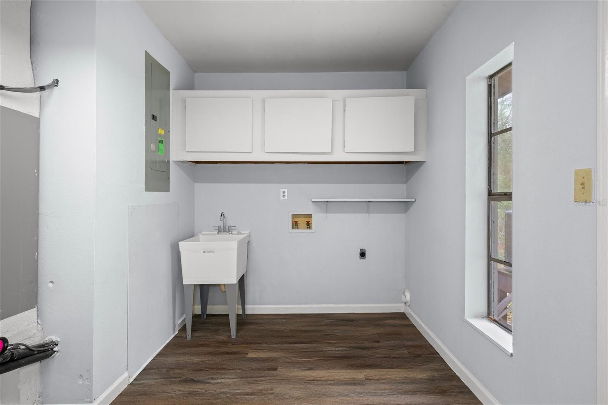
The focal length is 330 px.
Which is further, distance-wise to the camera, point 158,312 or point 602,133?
point 158,312

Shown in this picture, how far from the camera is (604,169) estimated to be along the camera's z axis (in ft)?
3.96

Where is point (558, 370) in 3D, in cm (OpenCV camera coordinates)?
(109, 72, 143)

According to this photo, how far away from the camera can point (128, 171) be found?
88.3 inches

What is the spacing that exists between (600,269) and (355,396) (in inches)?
59.9

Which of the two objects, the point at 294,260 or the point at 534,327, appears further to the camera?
the point at 294,260

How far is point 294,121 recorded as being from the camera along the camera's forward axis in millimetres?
3072

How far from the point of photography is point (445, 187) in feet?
8.50

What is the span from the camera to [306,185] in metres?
3.61

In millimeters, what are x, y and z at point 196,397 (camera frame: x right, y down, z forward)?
(-682, 1232, 2104)

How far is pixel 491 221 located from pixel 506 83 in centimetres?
89

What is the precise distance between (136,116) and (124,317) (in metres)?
1.39

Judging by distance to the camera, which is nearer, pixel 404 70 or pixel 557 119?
pixel 557 119

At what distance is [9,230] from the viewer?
171 cm

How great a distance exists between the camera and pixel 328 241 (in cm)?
362

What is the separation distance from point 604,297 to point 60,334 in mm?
2584

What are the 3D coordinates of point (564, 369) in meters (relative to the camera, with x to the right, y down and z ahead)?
(1.09, 0.70, 1.39)

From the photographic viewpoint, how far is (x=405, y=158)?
10.1ft

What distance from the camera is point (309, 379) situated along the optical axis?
7.54ft

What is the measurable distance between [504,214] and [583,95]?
96cm

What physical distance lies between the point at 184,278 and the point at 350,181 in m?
1.92

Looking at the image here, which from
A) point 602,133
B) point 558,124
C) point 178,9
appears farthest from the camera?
point 178,9

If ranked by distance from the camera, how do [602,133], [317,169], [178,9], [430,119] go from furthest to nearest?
[317,169], [430,119], [178,9], [602,133]
